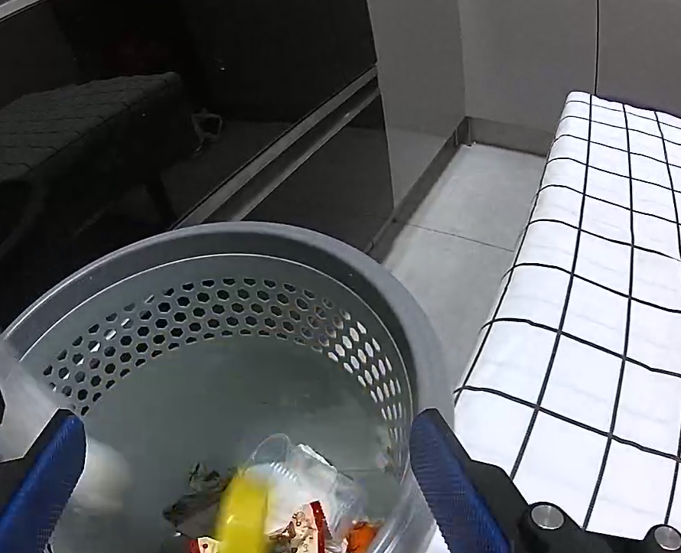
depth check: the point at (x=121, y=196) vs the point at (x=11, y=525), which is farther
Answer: the point at (x=121, y=196)
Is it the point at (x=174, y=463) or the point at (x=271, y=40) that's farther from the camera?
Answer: the point at (x=271, y=40)
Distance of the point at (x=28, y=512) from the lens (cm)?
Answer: 6.7 cm
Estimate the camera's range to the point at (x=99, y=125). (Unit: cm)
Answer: 32.8 cm
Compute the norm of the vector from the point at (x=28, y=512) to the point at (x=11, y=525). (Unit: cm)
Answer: 0.7 cm
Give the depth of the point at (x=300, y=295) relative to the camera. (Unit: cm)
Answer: 29.0 cm
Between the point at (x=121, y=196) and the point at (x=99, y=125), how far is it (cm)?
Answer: 6.7 cm
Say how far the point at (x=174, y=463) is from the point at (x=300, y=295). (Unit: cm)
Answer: 20.1 cm
